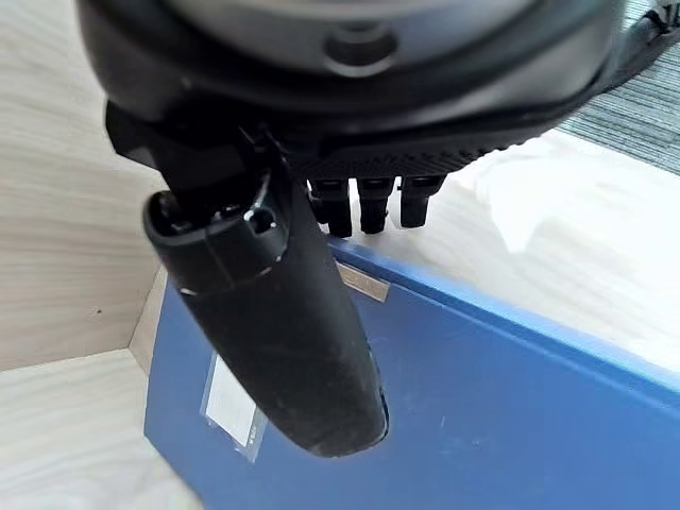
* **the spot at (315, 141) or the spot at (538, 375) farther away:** The spot at (538, 375).
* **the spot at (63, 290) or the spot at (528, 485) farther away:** The spot at (63, 290).
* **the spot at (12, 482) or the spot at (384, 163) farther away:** The spot at (12, 482).
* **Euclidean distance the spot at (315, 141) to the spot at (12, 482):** 31 centimetres.
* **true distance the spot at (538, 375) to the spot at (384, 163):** 9 centimetres.
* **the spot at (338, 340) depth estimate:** 7 centimetres.
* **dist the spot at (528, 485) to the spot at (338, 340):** 10 centimetres.
